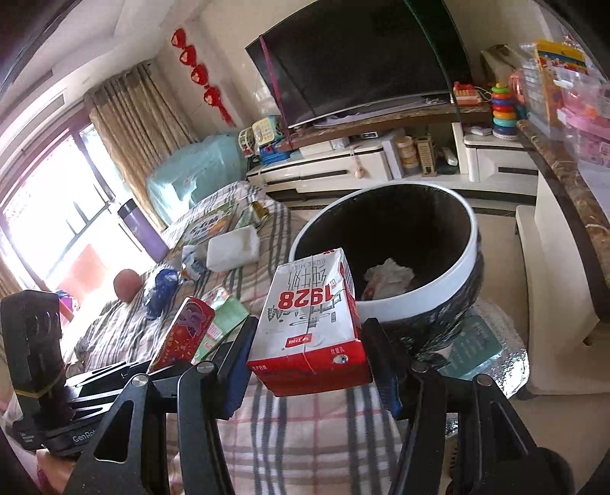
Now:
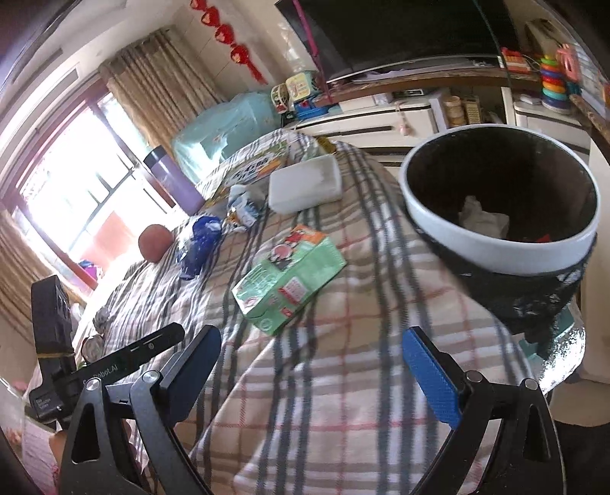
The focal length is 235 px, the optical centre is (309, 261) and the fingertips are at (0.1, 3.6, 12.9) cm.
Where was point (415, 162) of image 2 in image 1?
[312, 231]
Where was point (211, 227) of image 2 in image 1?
[169, 278]
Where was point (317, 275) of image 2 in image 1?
[228, 322]
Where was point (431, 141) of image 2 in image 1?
[334, 206]
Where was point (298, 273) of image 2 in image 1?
[214, 320]
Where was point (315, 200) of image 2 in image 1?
[239, 263]
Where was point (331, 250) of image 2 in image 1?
[236, 305]
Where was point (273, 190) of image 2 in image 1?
[209, 254]
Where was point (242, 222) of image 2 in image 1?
[190, 277]
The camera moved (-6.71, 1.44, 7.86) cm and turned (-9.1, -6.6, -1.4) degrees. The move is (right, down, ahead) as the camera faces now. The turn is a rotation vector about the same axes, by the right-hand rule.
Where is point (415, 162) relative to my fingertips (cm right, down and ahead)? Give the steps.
In image 1: (312, 231)
Lens distortion: too large to triangulate
Depth: about 20.4 cm
Right of the camera: about 10.6 cm
Down from the camera: about -9.9 cm
From the fingertips = (right, down, depth) - fingertips = (10.6, -9.9, 20.4) - (0.1, 3.6, 12.9) = (10.5, -13.5, 7.5) cm
If I closed now, would that point be between the fingertips? no
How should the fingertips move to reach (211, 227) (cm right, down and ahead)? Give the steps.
In image 1: (169, 278)
Lens distortion: too large to triangulate
Depth: about 32.4 cm
Right of the camera: about -14.6 cm
Down from the camera: about -5.0 cm
From the fingertips = (right, down, depth) - fingertips = (-14.6, -5.0, 32.4) - (0.1, 3.6, 12.9) = (-14.7, -8.6, 19.5) cm
If I closed now, would that point be between the fingertips? no
